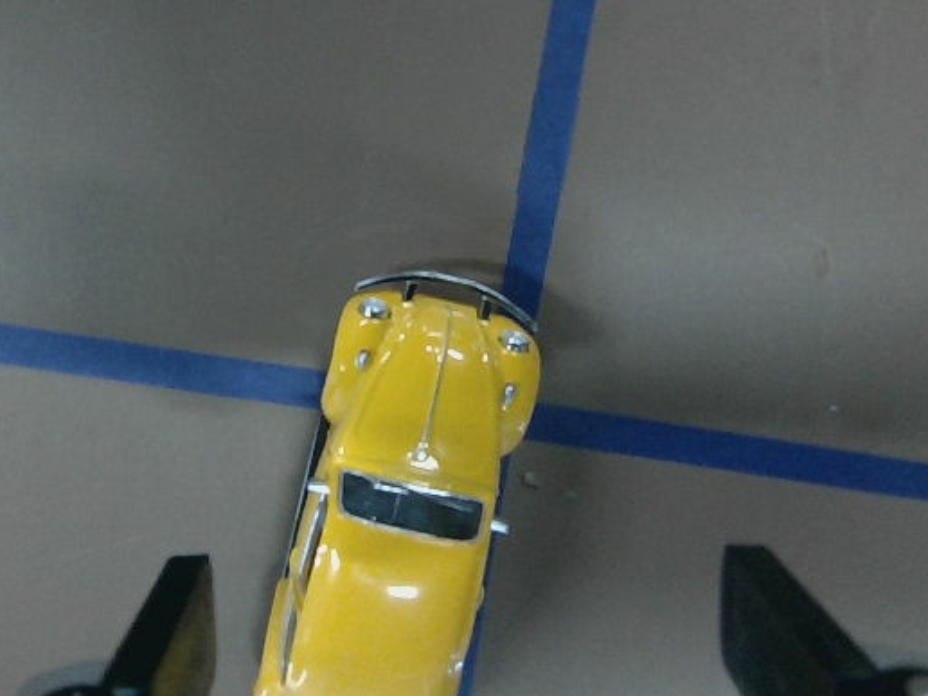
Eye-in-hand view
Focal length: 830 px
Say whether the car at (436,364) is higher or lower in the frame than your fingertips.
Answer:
higher
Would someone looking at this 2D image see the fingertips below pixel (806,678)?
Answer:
no
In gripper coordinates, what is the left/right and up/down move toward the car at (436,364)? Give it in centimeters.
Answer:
0.4 centimetres to the left / 3.8 centimetres up
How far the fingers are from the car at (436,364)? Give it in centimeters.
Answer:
roughly 4.1 centimetres
